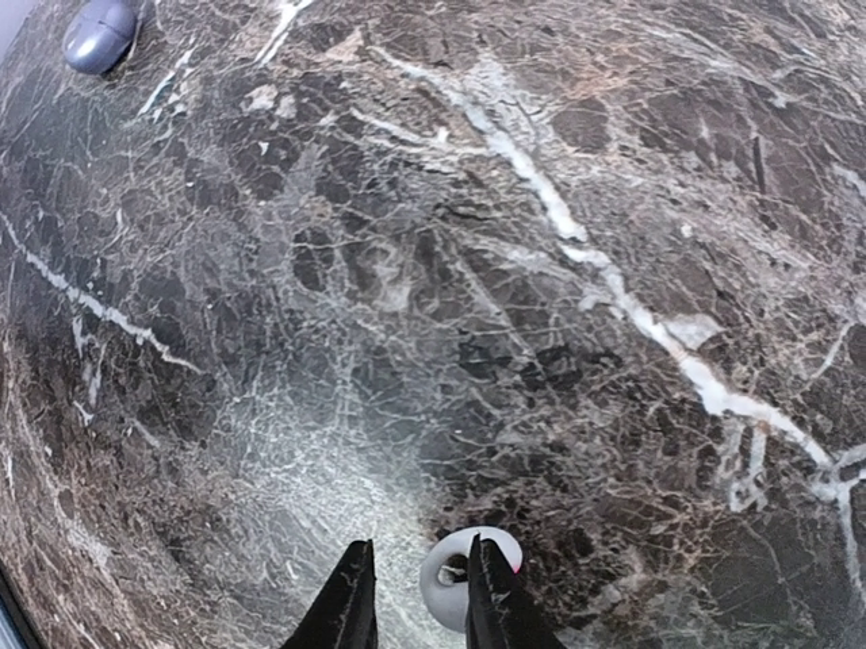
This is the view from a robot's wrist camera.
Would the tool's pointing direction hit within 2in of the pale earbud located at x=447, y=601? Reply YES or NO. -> YES.
